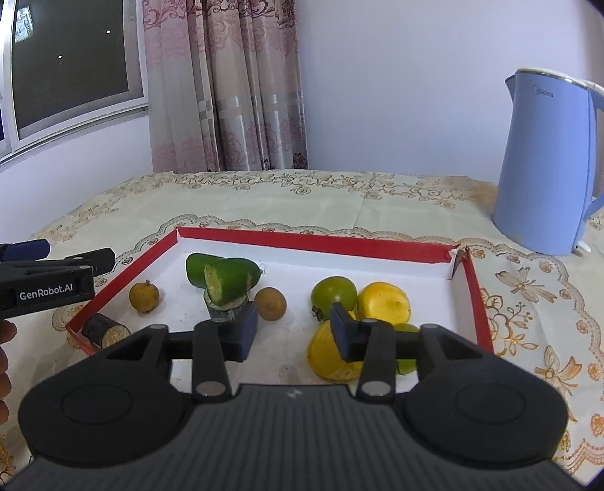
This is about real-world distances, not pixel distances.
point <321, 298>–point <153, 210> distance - 404 mm
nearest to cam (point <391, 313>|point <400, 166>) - Point <391, 313>
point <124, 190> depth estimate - 616 mm
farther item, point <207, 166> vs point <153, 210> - Point <207, 166>
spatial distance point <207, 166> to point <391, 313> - 858 mm
